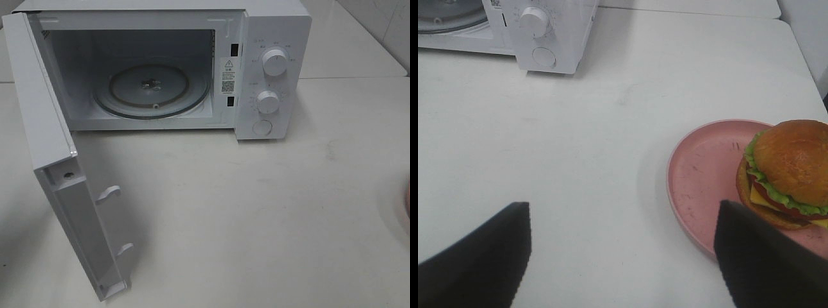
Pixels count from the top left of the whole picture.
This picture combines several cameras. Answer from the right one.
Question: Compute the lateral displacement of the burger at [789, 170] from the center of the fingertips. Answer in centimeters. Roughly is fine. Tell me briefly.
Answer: Approximately 16 centimeters right.

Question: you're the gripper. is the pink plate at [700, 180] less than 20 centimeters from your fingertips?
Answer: No

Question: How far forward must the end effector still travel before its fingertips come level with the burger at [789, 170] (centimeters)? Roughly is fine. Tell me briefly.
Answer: 17 centimeters along the approach axis.

